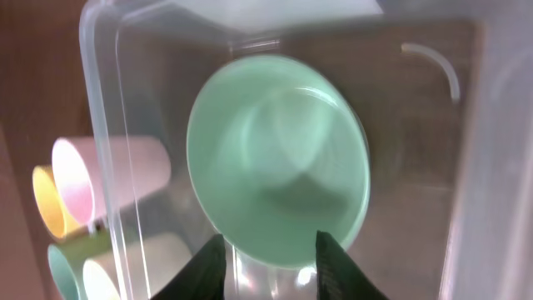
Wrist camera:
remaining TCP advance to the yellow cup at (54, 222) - 0.167m
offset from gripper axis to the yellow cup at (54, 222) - 0.238m to the left, then 0.129m down
